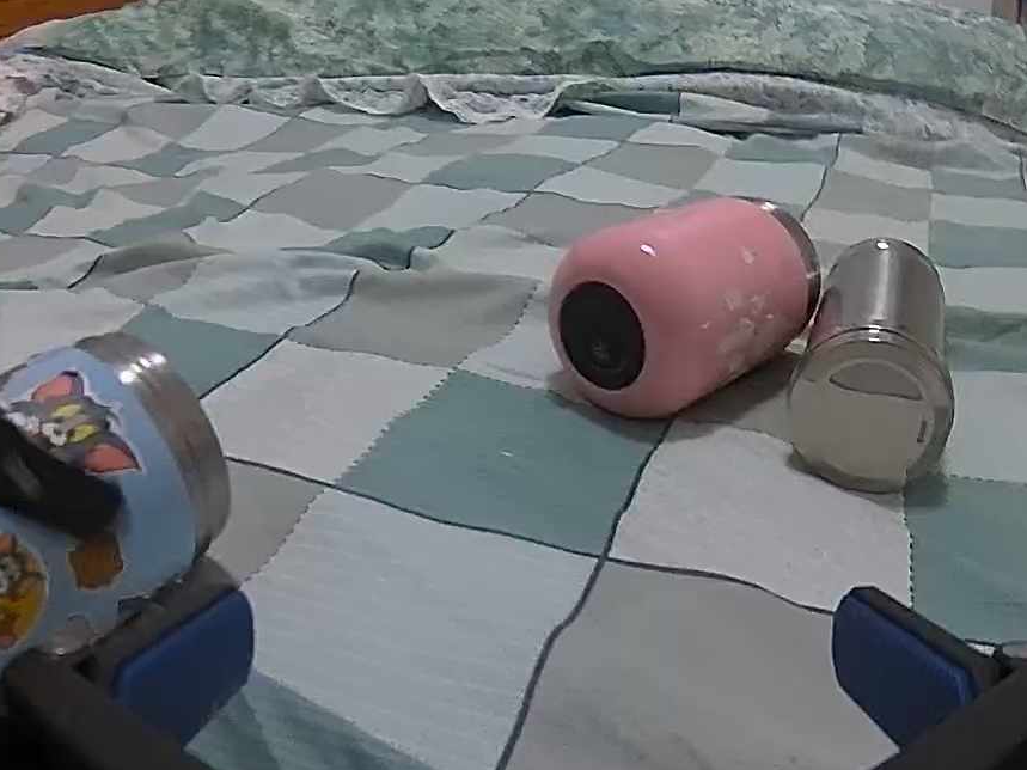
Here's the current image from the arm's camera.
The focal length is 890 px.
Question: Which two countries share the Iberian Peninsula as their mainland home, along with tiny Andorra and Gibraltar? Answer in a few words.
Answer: Spain and Portugal

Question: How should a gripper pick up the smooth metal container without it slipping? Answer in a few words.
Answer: Grip firmly around its sides

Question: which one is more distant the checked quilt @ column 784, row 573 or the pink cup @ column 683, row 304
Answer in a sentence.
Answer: Between the checked quilt @ column 784, row 573 and the pink cup @ column 683, row 304, the more distant from the lens is the pink cup.

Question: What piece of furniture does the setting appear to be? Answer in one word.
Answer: Bed

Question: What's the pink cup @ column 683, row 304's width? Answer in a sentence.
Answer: The true width of the pink cup @ column 683, row 304 is 0.081 m.

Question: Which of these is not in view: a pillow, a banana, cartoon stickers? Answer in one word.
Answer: Banana

